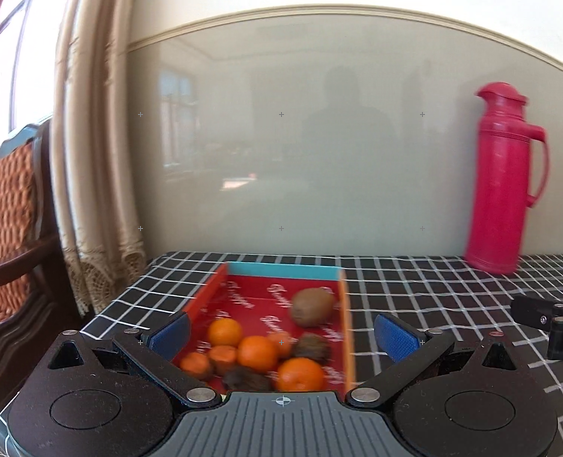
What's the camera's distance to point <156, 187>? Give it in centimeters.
around 62.2 centimetres
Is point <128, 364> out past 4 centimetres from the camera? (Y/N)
Y
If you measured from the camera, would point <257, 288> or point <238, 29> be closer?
point <257, 288>
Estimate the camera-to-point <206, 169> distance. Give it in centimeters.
around 59.3 centimetres
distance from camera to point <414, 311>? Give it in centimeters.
around 35.0 centimetres
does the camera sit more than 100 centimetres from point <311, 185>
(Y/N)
N
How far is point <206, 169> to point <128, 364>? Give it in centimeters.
around 56.1 centimetres
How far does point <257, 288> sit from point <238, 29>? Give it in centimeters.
around 54.1 centimetres
